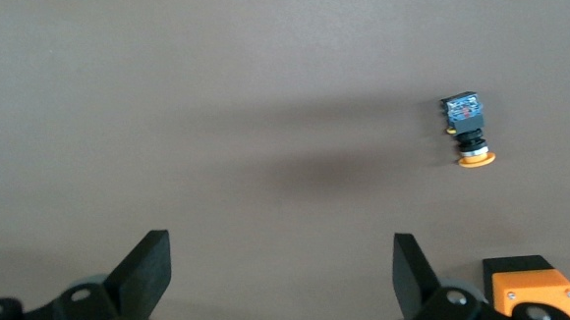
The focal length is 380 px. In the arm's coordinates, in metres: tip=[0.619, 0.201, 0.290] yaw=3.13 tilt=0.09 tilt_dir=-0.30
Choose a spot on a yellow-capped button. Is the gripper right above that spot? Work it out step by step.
Yellow-capped button: at (468, 127)
Going straight down, the gripper lands at: (319, 132)
Gap right in the image ≈ 0.164 m
Gap up in the image ≈ 0.010 m
Image right, in the arm's axes = (cos(yaw), sin(yaw)) = (cos(3.13), sin(3.13)) = (-1.000, 0.012)
Image up, in the arm's axes = (-sin(yaw), cos(yaw)) = (-0.012, -1.000)
Move = gap right · image right + gap up · image up = 0.164 · (-1.000, 0.012) + 0.010 · (-0.012, -1.000) = (-0.164, -0.008) m
Target = tip + move = (0.619, 0.201) + (-0.164, -0.008) = (0.455, 0.193) m
Distance to move = √((-0.164)² + (-0.008)²) = 0.164 m
Lined up (within 0.02 m)? 0.164 ≥ 0.02, so no
